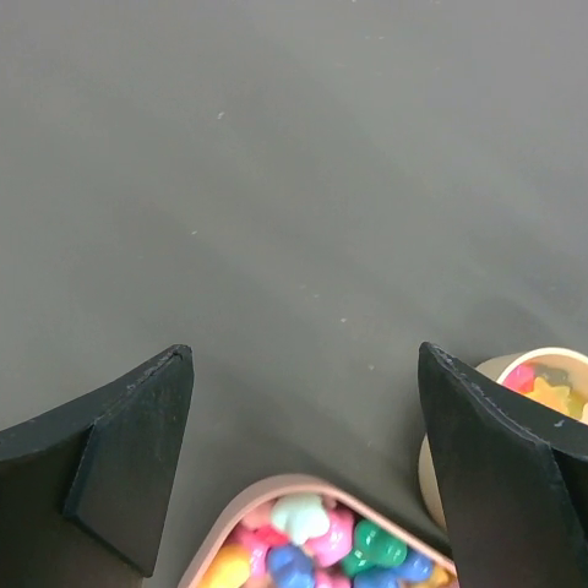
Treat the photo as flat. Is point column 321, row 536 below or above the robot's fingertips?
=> below
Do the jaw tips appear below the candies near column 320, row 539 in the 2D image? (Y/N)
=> N
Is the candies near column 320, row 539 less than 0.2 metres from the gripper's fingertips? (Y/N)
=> Y
